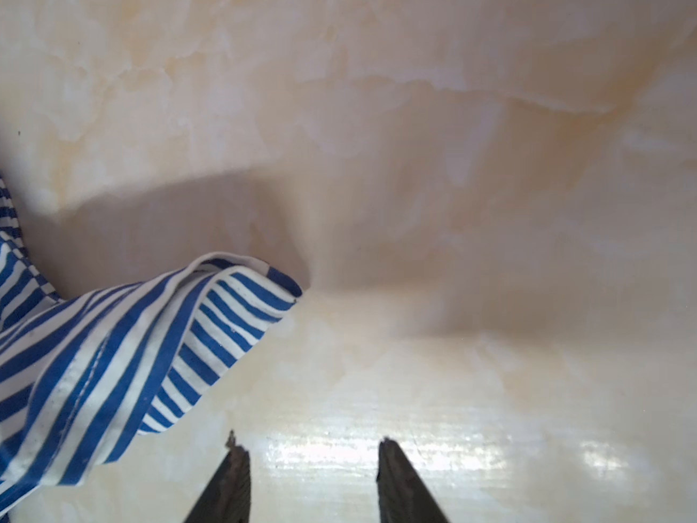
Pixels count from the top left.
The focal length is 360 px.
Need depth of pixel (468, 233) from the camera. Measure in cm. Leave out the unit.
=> 11.8
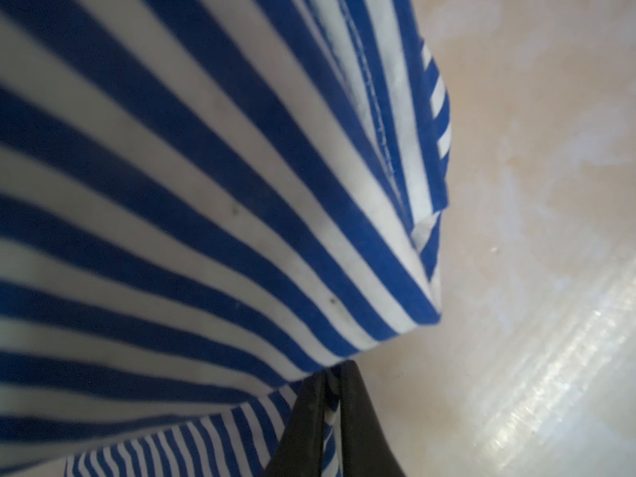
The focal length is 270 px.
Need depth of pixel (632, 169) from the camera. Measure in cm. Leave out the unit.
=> 7.7
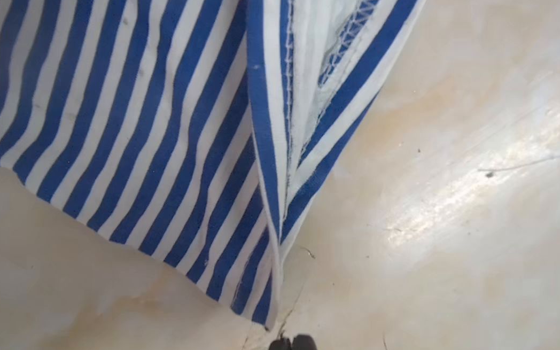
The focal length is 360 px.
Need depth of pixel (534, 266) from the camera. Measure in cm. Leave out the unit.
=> 11.9
